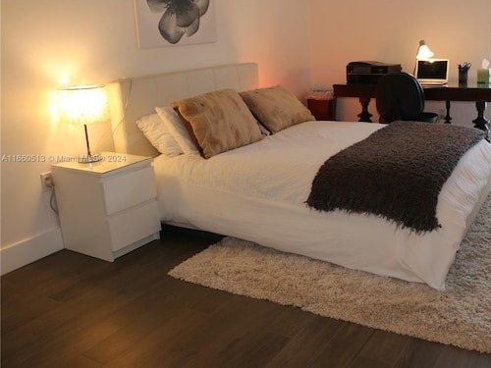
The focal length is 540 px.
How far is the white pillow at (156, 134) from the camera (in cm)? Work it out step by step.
Edge pixels: (144, 116), (174, 156)
Physical size: about 33.6 cm
Apparent size = sqrt((174 - 144)^2 + (156 - 116)^2) = 50 px
Depth = focal length * physical size / apparent size = 540 * 33.6 / 50 = 362.9 cm
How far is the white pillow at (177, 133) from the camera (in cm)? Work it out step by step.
Edge pixels: (163, 106), (195, 155)
Physical size: about 38.6 cm
Apparent size = sqrt((195 - 163)^2 + (155 - 106)^2) = 59 px
Depth = focal length * physical size / apparent size = 540 * 38.6 / 59 = 353.3 cm
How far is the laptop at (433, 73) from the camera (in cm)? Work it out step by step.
Edge pixels: (415, 74), (448, 74)
Physical size: about 31.5 cm
Apparent size = 448 - 415 = 33 px
Depth = focal length * physical size / apparent size = 540 * 31.5 / 33 = 515.5 cm
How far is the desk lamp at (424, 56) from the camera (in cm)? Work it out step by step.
Edge pixels: (424, 40), (416, 76)
Physical size: about 35.9 cm
Apparent size = sqrt((424 - 416)^2 + (76 - 40)^2) = 37 px
Depth = focal length * physical size / apparent size = 540 * 35.9 / 37 = 523.9 cm
